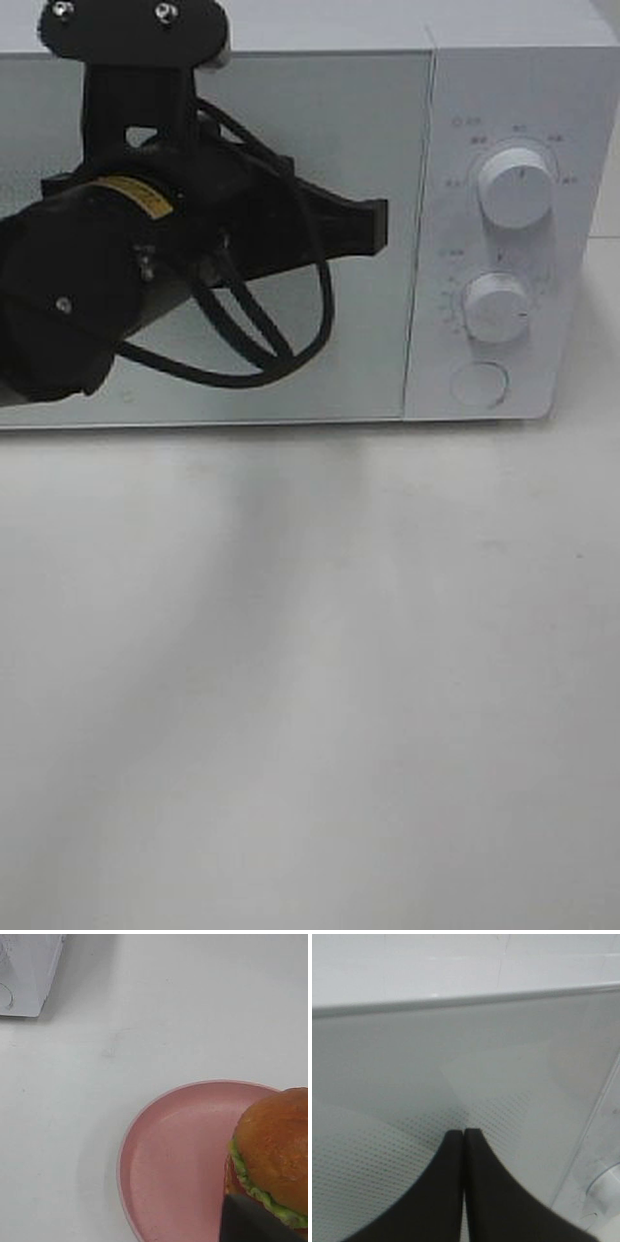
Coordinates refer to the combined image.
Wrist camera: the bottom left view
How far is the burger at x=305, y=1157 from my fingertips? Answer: The burger at x=305, y=1157 is located 21.1 cm from the end effector's fingertips.
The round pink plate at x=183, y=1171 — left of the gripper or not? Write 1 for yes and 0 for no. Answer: 0
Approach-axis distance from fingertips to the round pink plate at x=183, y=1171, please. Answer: The forward offset of the round pink plate at x=183, y=1171 from the gripper's fingertips along the gripper's axis is 23.9 cm.
